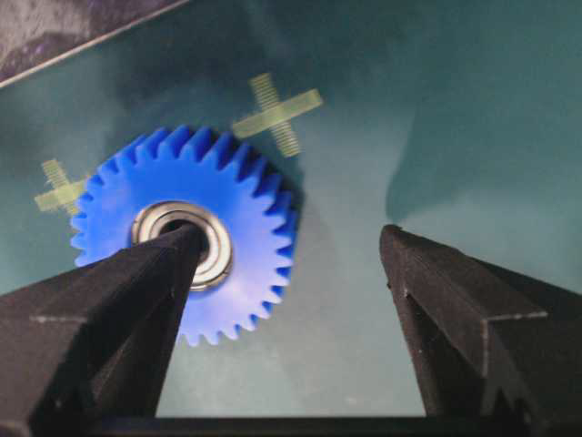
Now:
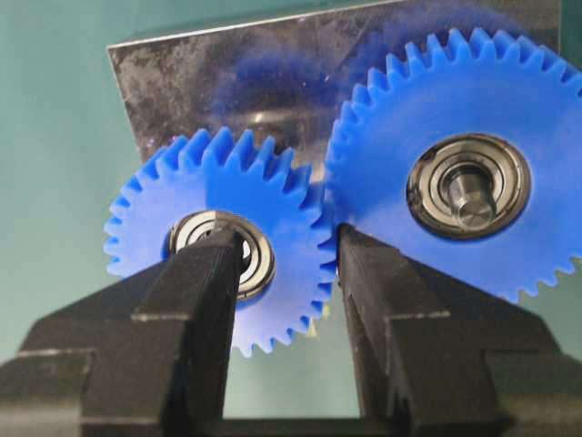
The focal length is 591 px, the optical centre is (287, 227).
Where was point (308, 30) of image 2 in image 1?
out of view
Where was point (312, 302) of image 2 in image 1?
moved
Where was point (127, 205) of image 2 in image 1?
moved
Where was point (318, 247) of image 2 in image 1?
moved
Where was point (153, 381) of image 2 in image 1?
on the gripper
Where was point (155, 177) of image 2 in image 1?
moved
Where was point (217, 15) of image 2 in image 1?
out of view
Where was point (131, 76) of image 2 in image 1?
out of view
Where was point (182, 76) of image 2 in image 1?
out of view
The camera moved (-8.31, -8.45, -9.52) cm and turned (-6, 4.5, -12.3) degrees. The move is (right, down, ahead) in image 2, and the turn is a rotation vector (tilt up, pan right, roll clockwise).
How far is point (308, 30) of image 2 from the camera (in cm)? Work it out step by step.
In image 1: out of view, so can't triangulate
Depth by eye ≈ 17.4 cm
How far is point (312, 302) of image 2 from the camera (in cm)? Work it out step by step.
In image 1: it moved, so can't triangulate
Depth by eye ≈ 16.8 cm
